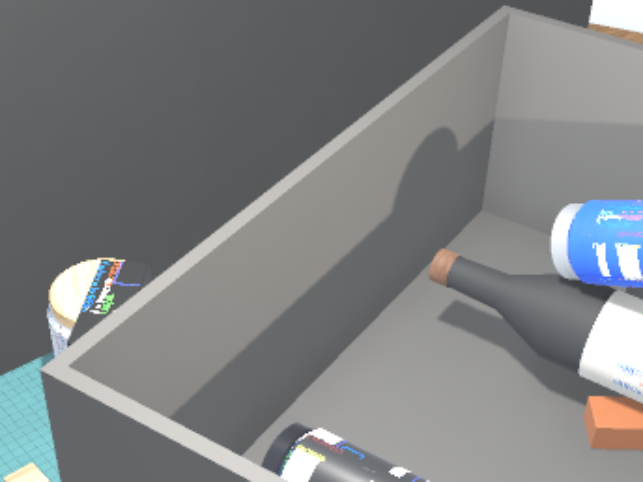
The vector from the bottle @ x=636, y=348 to the spot at x=524, y=40 has a length of 32.6 cm.
The estimated depth of the spot at x=410, y=400 from the camera is 93.0 cm.
In this photo, of the bottle @ x=636, y=348 and the spot at x=152, y=445, the more distant one is the bottle @ x=636, y=348.
Seen from the camera, the spot at x=529, y=262 lies at a depth of 109.0 cm.
Measured from the camera, the spot at x=387, y=152 is 91.1 cm away.
The distance of the spot at x=623, y=148 from the spot at x=410, y=400 is about 31.5 cm.
The straight-line distance between the spot at x=449, y=27 and the spot at x=529, y=262 is 62.3 cm.
